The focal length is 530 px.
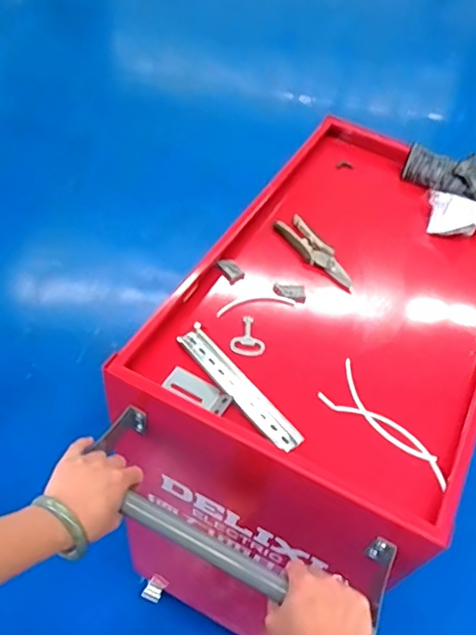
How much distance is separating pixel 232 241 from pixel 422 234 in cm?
34.2

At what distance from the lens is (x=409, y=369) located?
2.286ft

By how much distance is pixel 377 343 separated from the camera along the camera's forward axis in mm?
723

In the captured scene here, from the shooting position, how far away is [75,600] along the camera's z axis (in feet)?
3.834

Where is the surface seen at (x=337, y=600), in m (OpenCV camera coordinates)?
(0.093, 0.264, 0.465)

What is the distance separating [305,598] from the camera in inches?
18.35

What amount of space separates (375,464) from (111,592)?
0.887 metres

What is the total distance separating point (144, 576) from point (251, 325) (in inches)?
31.22

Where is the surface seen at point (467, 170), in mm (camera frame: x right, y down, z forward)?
(384, -239, 920)

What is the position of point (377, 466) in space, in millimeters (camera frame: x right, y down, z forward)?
(163, 174, 598)

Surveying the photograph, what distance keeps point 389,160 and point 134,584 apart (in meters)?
1.070

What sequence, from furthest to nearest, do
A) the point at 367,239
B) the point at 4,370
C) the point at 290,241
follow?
the point at 4,370 > the point at 367,239 > the point at 290,241

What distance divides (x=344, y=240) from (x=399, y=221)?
10.6 cm

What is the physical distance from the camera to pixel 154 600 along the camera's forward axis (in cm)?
117.0

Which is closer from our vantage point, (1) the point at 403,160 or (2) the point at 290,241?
(2) the point at 290,241

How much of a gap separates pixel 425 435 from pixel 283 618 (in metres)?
0.280

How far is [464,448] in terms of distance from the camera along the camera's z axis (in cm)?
59.4

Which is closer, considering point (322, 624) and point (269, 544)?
point (322, 624)

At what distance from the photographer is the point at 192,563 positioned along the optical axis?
118.3 cm

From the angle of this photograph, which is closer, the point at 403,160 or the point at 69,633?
the point at 403,160

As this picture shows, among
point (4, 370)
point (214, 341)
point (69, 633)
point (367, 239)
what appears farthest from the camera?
point (4, 370)

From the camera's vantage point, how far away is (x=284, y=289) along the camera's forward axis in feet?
2.526

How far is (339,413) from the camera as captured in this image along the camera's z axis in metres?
0.639
